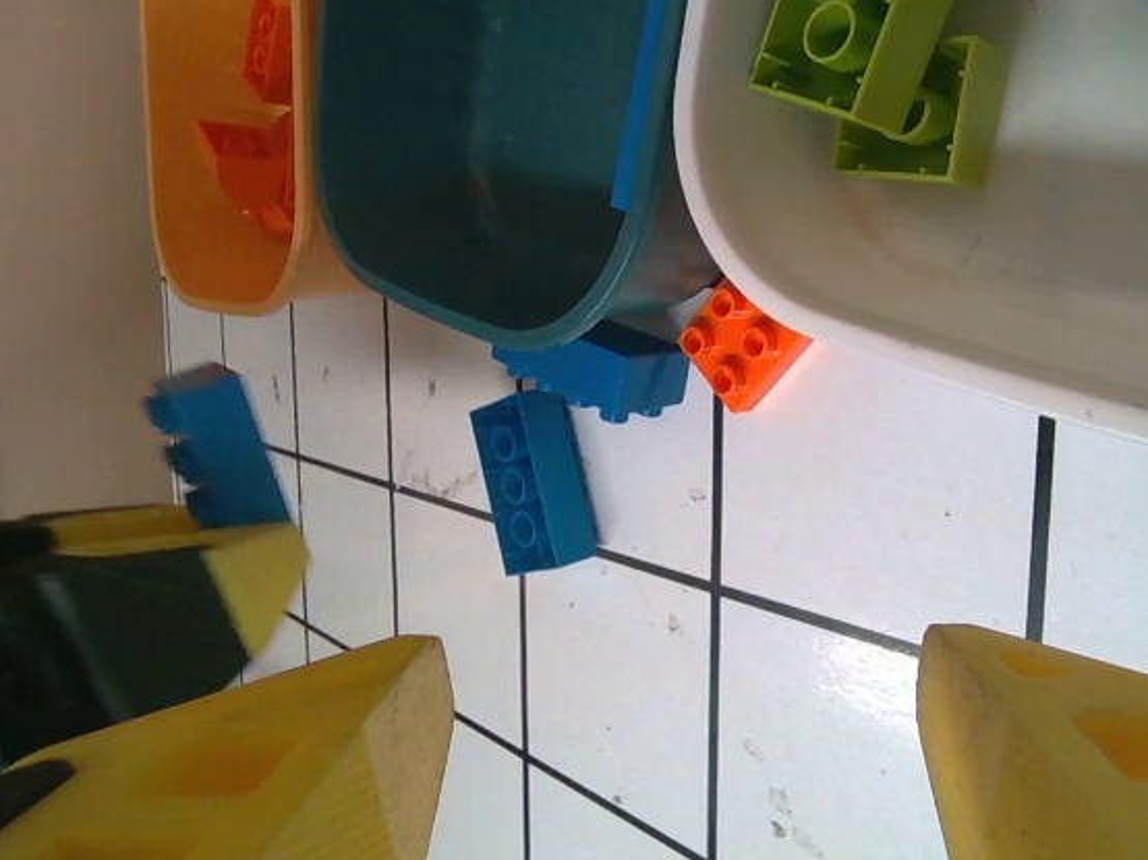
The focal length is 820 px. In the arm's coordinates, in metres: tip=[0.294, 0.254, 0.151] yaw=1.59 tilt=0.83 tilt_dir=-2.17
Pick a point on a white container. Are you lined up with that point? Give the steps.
White container: at (1126, 284)
Spot straight below the gripper: (1060, 495)
Gap right in the picture: about 0.015 m
Gap up in the picture: about 0.049 m
Picture right, in the arm's axes = (cos(yaw), sin(yaw)) = (cos(1.59), sin(1.59)) = (-0.019, 1.000)
Picture up, in the arm's axes = (-sin(yaw), cos(yaw)) = (-1.000, -0.019)
Move = gap right * picture right + gap up * picture up = 0.015 * (-0.019, 1.000) + 0.049 * (-1.000, -0.019) = (-0.049, 0.014) m
Goal = tip + move = (0.294, 0.254) + (-0.049, 0.014) = (0.245, 0.268) m
Length of the move = sqrt((-0.049)^2 + 0.014^2) = 0.051 m
Lined up (within 0.02 m)? 0.051 >= 0.02, so no
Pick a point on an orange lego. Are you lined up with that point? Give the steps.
Orange lego: at (734, 342)
Spot straight below the gripper: (1060, 495)
Gap right in the picture: about -0.087 m
Gap up in the picture: about 0.039 m
Picture right, in the arm's axes = (cos(yaw), sin(yaw)) = (cos(1.59), sin(1.59)) = (-0.019, 1.000)
Picture up, in the arm's axes = (-sin(yaw), cos(yaw)) = (-1.000, -0.019)
Move = gap right * picture right + gap up * picture up = -0.087 * (-0.019, 1.000) + 0.039 * (-1.000, -0.019) = (-0.037, -0.088) m
Goal = tip + move = (0.294, 0.254) + (-0.037, -0.088) = (0.257, 0.166) m
Length of the move = sqrt((-0.037)^2 + (-0.088)^2) = 0.095 m
Lined up (within 0.02 m)? 0.095 >= 0.02, so no
